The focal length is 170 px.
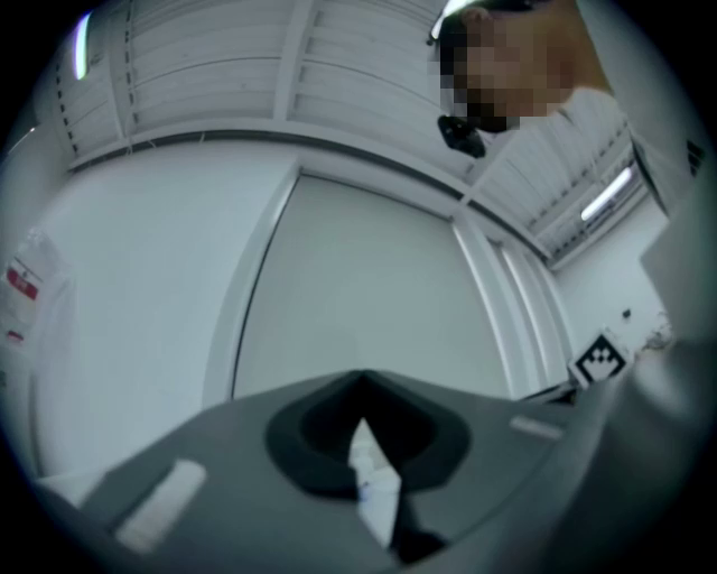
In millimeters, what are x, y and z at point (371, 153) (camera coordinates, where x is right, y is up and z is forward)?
(112, 1230, 1309)

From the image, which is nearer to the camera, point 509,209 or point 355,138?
point 355,138

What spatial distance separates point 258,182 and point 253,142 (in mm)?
712

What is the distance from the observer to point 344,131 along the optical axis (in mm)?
1026

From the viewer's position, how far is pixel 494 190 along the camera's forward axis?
1.543m

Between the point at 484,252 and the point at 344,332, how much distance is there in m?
1.322

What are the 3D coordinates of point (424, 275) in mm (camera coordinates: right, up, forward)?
(403, 73, 1007)

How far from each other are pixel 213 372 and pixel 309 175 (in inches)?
54.93

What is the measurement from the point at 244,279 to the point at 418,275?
0.901 m

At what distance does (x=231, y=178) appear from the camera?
0.698 metres

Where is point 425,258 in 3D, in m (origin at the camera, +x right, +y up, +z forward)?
(0.451, 0.195, 1.102)

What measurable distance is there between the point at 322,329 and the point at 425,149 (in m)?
1.764

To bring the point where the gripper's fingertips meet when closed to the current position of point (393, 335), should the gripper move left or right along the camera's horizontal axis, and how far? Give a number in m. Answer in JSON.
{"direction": "right", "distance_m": 0.148}

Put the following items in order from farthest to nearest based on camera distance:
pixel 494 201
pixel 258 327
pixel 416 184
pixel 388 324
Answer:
pixel 494 201, pixel 416 184, pixel 388 324, pixel 258 327

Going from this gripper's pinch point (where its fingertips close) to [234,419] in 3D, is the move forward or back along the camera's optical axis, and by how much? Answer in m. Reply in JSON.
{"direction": "back", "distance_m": 0.057}

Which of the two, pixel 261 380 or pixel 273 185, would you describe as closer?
pixel 261 380

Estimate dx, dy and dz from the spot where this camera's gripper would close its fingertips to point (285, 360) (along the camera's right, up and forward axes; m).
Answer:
(-0.271, -0.209, 0.435)

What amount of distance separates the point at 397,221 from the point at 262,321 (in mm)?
1108

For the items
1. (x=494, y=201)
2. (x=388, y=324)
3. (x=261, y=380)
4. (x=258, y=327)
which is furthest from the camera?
(x=494, y=201)

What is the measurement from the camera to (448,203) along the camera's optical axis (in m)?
1.464

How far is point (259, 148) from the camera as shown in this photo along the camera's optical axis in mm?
940

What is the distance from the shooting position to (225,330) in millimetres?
452

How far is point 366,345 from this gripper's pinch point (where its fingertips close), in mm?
594

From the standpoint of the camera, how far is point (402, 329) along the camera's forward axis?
2.516 ft

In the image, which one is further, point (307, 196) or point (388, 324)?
point (307, 196)

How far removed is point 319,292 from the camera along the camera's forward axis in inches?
28.47

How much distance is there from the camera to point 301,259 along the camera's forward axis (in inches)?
30.52
